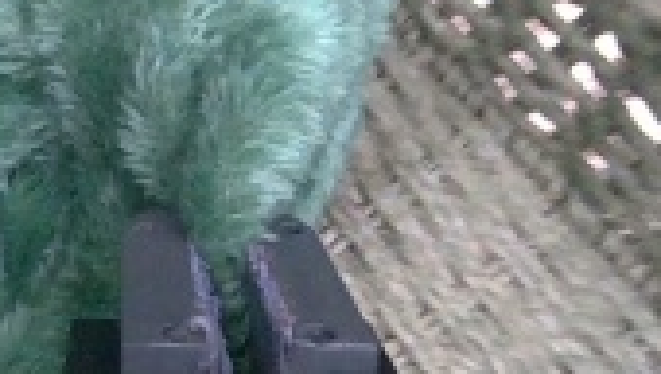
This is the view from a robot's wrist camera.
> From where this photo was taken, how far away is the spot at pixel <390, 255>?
7.2 inches
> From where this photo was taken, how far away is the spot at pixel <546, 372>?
7.1 inches
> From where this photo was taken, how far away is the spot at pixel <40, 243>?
5.0 inches
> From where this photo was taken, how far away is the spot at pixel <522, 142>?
7.5 inches
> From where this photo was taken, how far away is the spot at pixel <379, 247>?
7.2 inches
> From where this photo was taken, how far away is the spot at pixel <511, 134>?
7.6 inches
